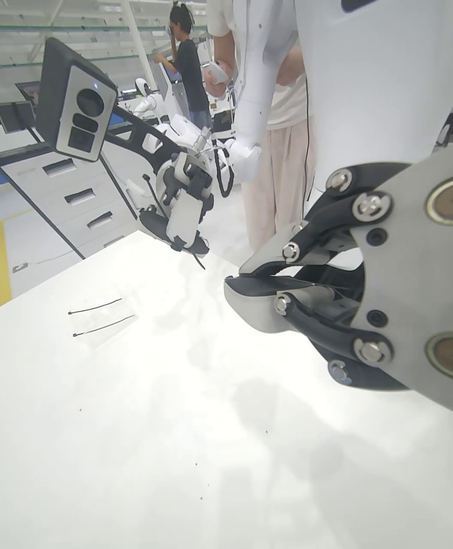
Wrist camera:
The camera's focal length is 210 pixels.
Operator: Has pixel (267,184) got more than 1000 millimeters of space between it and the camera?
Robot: No.
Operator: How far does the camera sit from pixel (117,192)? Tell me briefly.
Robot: About 1002 millimeters.
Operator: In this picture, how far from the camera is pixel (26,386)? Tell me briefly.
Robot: I'd say 321 millimeters.
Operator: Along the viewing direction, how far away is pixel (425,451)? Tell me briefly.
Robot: It's roughly 199 millimeters from the lens.
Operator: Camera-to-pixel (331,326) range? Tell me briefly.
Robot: It's 73 millimeters away.
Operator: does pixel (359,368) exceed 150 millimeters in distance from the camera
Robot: No.
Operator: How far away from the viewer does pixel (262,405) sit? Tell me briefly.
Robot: Roughly 255 millimeters.
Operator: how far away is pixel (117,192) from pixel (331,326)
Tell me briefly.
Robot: Best guess: 1238 millimeters.
